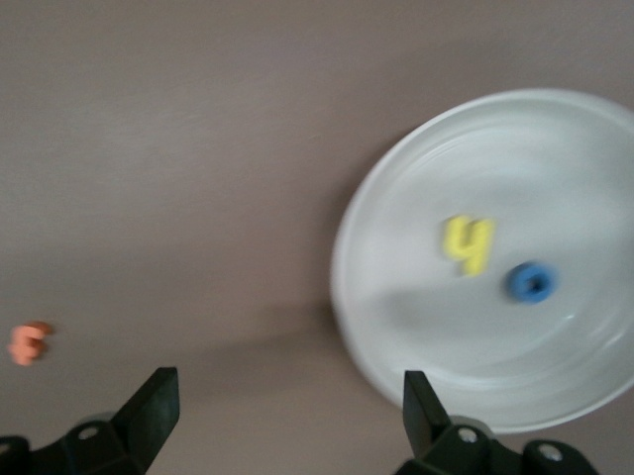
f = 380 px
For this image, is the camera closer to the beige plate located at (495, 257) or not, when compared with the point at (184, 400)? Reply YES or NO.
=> YES
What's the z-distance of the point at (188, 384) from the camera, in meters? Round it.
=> 0.27 m
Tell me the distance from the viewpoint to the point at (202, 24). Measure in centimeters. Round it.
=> 22 cm
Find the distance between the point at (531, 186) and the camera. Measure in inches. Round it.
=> 9 in
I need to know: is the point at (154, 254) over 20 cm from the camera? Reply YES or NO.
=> YES
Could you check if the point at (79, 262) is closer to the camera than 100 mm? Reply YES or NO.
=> NO
